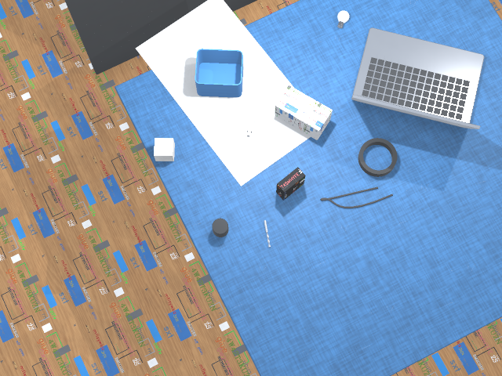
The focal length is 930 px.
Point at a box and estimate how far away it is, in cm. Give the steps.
Pixel: (290, 183)
Endpoints: (277, 194), (303, 173)
Size in the image = √((303 − 277)² + (194 − 173)²) = 33 px
True size ≈ 8.5 cm
Depth = focal length × true size ÷ size in the image = 930 × 8.5 ÷ 33 = 239.5 cm
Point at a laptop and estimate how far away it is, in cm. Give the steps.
Pixel: (419, 77)
Endpoints: (360, 63), (476, 91)
Size in the image = √((476 − 360)² + (91 − 63)²) = 119 px
True size ≈ 30.9 cm
Depth = focal length × true size ÷ size in the image = 930 × 30.9 ÷ 119 = 241.5 cm
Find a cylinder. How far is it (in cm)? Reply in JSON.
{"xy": [220, 227], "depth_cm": 229.6}
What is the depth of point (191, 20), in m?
2.489
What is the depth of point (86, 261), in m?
2.976
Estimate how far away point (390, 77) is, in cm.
242.9
